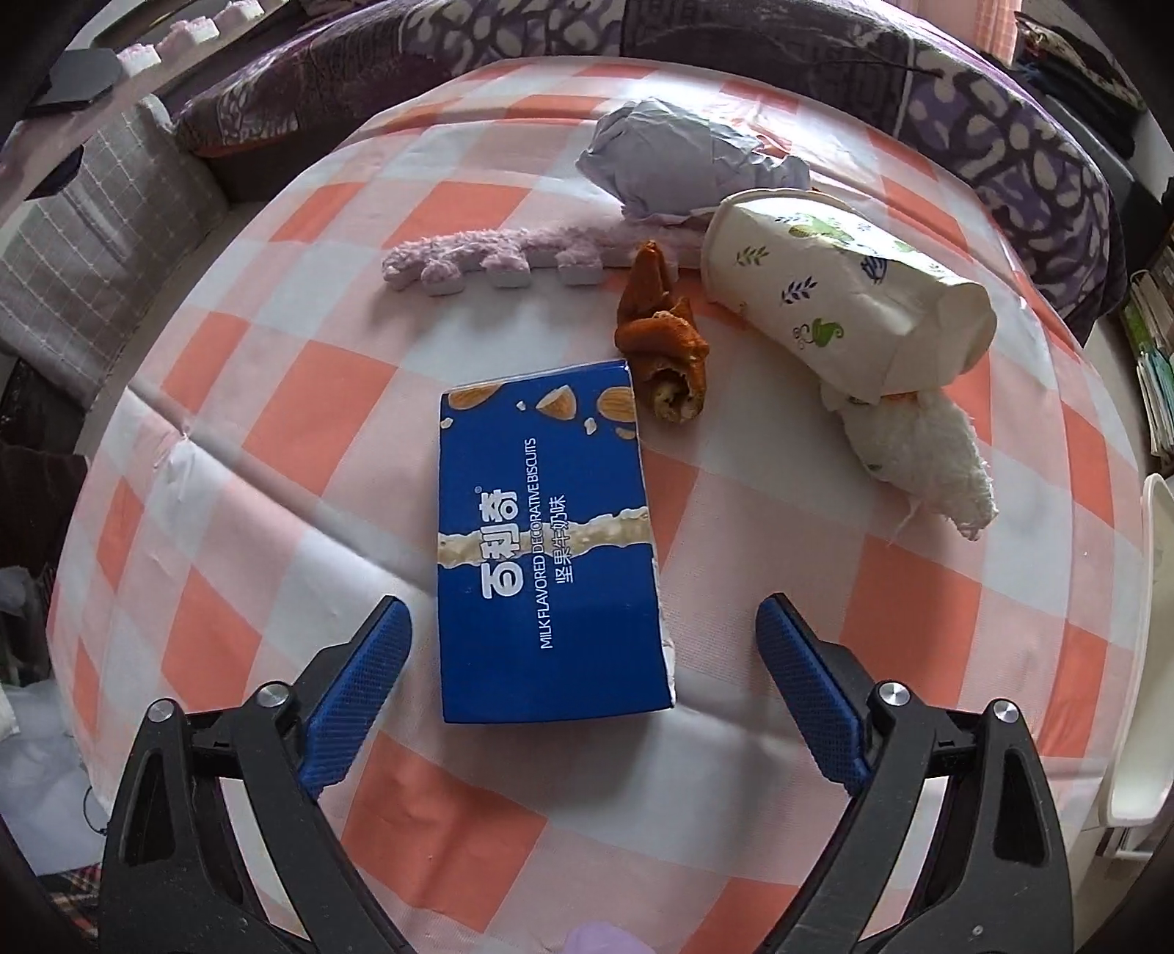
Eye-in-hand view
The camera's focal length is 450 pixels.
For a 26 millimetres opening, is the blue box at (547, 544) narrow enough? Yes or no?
no

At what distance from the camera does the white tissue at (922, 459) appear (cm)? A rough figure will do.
roughly 10 centimetres

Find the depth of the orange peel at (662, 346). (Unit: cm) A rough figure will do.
roughly 12 centimetres

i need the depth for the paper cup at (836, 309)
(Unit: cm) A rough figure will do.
roughly 10 centimetres

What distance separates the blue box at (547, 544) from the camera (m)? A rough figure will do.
roughly 0.11 metres

